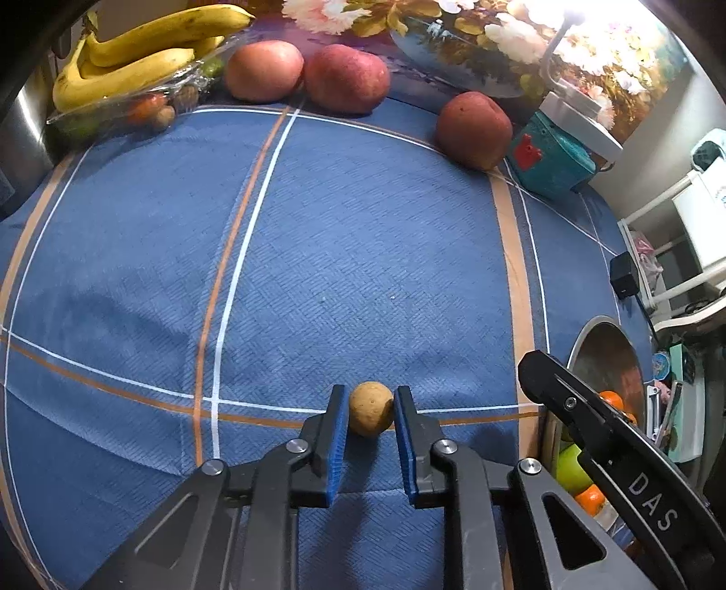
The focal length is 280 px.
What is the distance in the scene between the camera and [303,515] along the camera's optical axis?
0.376ft

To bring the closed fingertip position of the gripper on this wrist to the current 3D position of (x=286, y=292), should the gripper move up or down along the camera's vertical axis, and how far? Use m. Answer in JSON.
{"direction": "up", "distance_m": 0.050}

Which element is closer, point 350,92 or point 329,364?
point 329,364

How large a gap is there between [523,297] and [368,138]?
184 millimetres

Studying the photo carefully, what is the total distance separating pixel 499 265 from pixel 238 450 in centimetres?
21.8

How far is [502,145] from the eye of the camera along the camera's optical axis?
0.638 feet

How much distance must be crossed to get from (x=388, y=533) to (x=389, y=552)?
1.5 cm

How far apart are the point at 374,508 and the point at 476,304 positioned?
146mm

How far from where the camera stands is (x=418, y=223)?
18.6 centimetres

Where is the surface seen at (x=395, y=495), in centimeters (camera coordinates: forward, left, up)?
(13.2, -1.6, -9.8)

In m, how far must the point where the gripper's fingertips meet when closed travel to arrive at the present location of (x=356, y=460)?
0.04

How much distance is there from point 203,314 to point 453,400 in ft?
0.49

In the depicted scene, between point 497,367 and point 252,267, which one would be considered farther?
point 497,367

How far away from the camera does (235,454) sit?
0.377 feet

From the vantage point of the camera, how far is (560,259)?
0.24 metres

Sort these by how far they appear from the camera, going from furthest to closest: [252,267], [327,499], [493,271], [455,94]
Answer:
[455,94] → [493,271] → [252,267] → [327,499]

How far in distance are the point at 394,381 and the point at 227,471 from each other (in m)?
0.10

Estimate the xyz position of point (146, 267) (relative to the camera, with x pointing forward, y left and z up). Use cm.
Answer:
(12.3, 12.9, 3.0)

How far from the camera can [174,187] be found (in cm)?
13.9

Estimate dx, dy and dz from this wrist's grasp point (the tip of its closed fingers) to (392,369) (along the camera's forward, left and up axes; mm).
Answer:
(21, -14, 7)

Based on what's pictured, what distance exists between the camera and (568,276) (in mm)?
238

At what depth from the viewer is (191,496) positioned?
5.0 centimetres

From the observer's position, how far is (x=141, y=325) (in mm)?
115

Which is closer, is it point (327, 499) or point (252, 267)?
point (327, 499)

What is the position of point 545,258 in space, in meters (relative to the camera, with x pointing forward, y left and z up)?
(0.229, -0.175, 0.060)

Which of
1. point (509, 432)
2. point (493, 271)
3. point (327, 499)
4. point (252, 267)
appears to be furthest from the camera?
point (493, 271)

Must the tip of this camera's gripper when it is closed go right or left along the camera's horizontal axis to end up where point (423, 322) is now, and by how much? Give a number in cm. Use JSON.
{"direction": "right", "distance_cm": 3.4}
